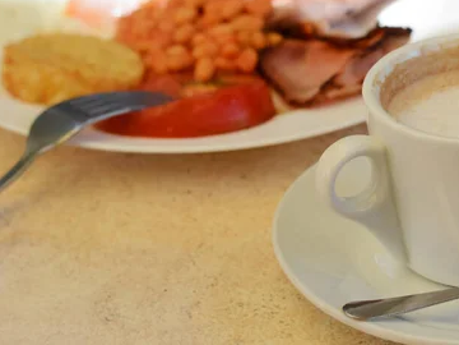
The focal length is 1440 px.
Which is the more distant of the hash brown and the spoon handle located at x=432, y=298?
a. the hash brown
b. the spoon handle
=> a
